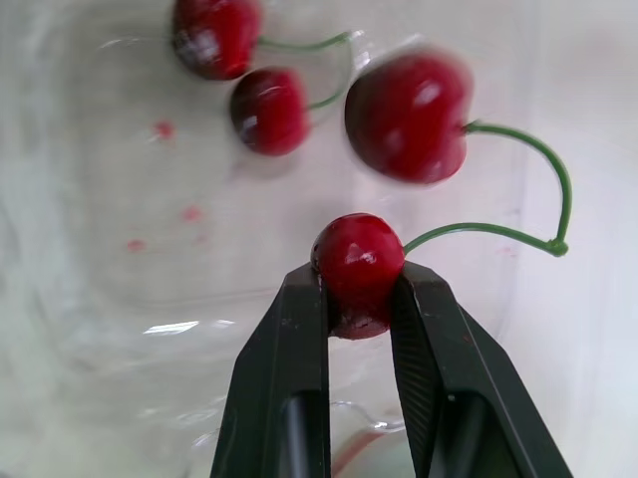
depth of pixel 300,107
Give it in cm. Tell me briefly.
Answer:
Close to 13.9cm.
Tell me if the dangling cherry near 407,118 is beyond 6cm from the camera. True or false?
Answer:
True.
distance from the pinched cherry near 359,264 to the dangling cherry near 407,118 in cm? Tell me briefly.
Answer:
Just about 3.4cm.
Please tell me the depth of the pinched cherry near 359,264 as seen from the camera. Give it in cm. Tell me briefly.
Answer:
About 8.3cm from the camera.
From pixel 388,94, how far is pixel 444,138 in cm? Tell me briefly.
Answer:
~1.6cm
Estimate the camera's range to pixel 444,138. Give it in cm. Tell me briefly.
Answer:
Estimated at 8.9cm.
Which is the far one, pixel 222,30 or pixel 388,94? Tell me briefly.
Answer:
Pixel 222,30 lies farther out.
